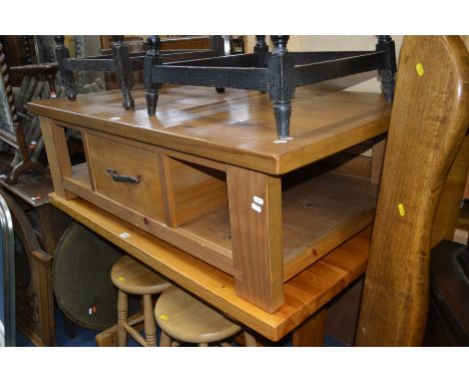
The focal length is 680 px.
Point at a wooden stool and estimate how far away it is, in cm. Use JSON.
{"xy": [192, 321], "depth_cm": 229.3}
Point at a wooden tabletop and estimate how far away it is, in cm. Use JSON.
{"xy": [232, 122], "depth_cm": 188.6}
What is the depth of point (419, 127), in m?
1.702
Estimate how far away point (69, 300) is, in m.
2.974
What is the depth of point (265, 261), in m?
1.706
